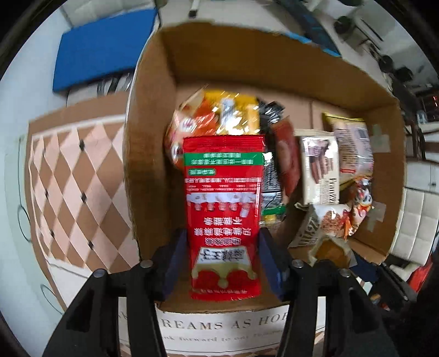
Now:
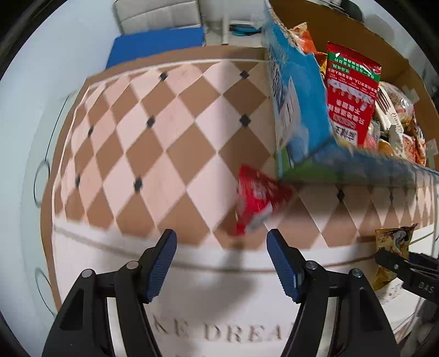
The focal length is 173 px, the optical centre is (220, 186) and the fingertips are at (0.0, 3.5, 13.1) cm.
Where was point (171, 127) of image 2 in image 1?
[98, 205]
